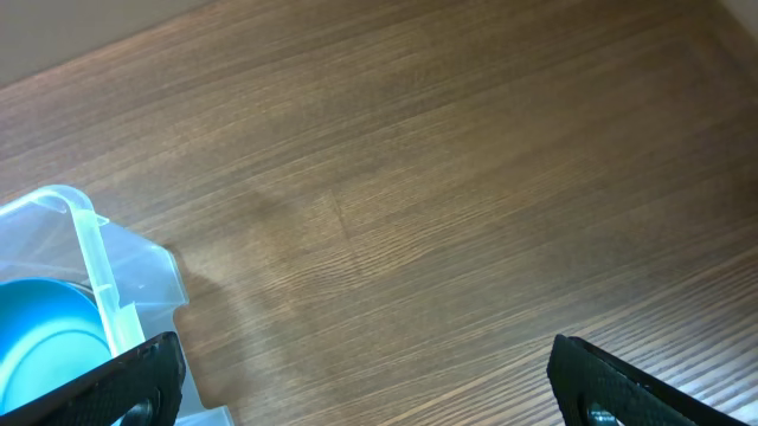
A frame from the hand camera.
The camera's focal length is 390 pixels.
Operator: Is the container at pixel column 64, row 244 found on the right side of the jaws from the camera's view?
Robot: nope
Operator: How far in front of the tool tip does the blue bowl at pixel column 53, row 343 sit along the tool axis, ignoring sideways offset?
Robot: 18.5 cm
Operator: Forward distance along the gripper's axis, fingertips to the container at pixel column 64, row 244?
Robot: 19.9 cm
